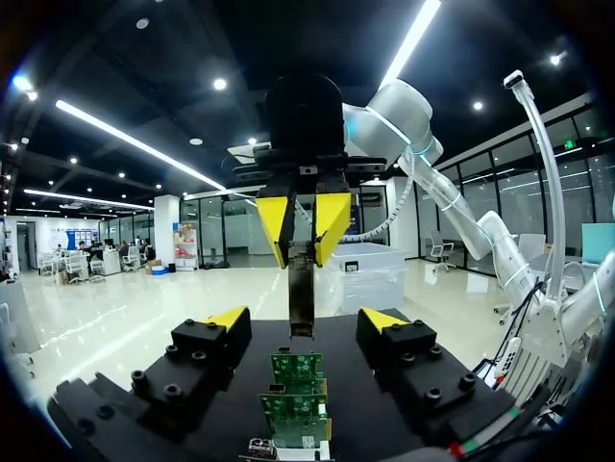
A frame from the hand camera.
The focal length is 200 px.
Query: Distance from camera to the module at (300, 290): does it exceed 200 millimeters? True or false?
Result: false
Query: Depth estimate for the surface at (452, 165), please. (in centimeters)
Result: about 362.7 centimeters
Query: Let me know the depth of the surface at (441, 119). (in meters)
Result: about 2.351 meters
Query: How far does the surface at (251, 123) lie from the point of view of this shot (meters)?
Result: about 2.672 meters
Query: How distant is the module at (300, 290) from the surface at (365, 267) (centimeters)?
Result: about 237.1 centimeters
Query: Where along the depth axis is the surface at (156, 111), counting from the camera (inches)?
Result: about 68.7 inches
